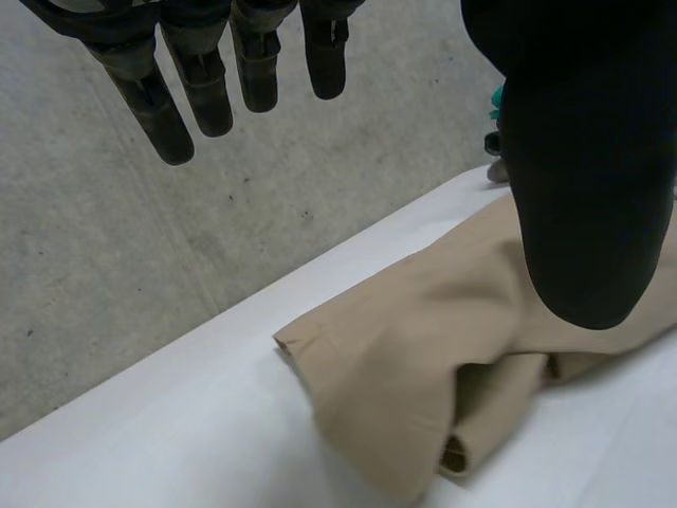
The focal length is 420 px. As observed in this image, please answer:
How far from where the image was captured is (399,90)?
842 millimetres

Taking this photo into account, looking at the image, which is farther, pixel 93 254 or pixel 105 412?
pixel 93 254

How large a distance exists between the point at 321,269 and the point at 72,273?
0.332m

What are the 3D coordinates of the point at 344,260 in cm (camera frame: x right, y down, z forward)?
(0.7, 0.5, 63.0)

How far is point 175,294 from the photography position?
23.53 inches

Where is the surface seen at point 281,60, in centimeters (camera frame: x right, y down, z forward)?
(-9.7, -33.0, 69.4)

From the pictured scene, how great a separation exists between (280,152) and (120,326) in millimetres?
359

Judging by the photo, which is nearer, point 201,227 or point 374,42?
point 201,227

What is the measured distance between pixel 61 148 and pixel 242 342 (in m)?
0.340

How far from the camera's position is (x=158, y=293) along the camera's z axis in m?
0.585

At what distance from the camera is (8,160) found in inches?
19.30

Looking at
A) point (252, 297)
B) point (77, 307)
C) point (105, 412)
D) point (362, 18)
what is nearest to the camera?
point (105, 412)

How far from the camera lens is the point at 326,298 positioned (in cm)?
48.7

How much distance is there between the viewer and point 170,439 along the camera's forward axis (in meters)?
0.324

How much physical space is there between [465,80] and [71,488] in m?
1.003

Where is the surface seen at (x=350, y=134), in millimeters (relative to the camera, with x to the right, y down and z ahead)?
(21, -229, 775)

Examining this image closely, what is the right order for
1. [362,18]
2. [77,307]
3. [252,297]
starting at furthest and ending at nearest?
[362,18]
[252,297]
[77,307]

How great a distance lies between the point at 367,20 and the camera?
2.618 ft

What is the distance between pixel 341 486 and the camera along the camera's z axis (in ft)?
0.702

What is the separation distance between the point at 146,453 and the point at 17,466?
18.7cm

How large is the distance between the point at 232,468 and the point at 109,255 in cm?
39.8

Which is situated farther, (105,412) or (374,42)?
(374,42)

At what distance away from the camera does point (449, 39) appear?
928 millimetres
